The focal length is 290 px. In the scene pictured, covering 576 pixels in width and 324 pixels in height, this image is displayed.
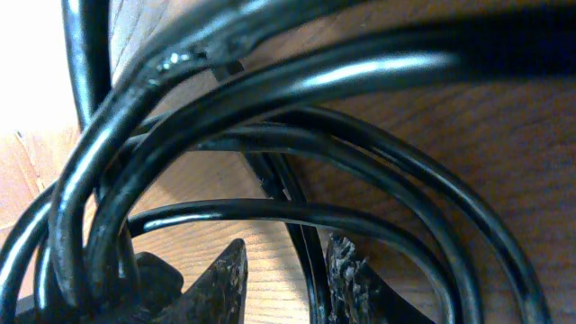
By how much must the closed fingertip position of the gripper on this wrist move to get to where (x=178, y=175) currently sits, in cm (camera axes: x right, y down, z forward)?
(-5.8, -2.7, 6.3)

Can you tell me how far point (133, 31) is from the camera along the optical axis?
14.3cm

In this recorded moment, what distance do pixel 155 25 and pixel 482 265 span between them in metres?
0.145

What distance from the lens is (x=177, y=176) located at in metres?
0.159

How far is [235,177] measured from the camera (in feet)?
0.396

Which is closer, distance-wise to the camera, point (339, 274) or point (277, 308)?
point (339, 274)

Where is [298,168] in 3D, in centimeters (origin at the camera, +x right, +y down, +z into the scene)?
(0.4, 0.3, 9.5)

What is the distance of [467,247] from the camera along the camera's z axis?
2.60 inches

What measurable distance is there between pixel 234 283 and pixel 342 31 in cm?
6.8

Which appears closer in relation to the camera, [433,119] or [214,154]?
[433,119]

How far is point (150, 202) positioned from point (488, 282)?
0.193 metres

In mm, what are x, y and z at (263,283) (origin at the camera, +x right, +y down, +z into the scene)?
(-10, 55, 131)

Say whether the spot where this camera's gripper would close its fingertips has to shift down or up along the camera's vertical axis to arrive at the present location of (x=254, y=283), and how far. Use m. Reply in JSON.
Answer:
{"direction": "down", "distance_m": 0.023}

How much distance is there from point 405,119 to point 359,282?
0.039 m

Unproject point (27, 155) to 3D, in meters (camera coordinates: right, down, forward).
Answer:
(-0.635, -0.014, 0.712)

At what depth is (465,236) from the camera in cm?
6.5

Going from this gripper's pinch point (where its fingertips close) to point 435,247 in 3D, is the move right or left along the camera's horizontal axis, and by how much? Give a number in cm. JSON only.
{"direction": "right", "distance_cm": 3.7}

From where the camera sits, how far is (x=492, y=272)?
0.209 ft

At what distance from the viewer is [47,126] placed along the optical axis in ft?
1.309

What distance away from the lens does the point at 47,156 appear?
0.486 meters

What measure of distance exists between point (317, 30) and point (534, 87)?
4.8cm

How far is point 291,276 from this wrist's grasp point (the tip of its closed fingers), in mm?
23

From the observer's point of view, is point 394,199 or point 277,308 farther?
point 277,308

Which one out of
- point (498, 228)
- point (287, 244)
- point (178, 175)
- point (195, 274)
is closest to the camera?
point (498, 228)

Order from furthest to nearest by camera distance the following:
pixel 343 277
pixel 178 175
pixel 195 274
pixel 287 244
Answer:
1. pixel 195 274
2. pixel 178 175
3. pixel 287 244
4. pixel 343 277

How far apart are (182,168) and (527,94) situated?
0.140 metres

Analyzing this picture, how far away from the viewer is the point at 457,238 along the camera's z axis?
0.065 meters
